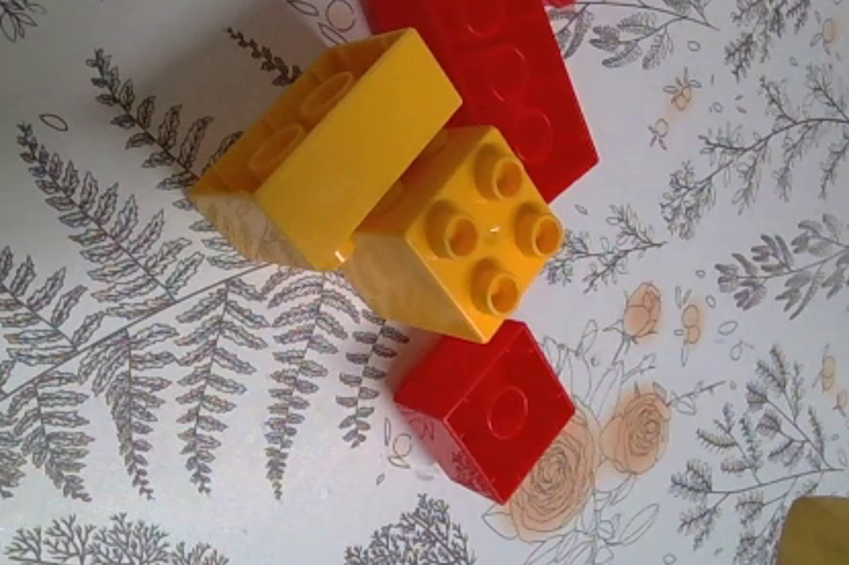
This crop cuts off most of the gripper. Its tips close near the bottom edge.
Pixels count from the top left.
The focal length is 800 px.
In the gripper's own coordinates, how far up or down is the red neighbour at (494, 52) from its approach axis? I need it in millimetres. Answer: up by 33
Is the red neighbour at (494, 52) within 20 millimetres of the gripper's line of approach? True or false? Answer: false
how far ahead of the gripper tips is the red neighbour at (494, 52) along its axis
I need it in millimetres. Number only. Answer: 111
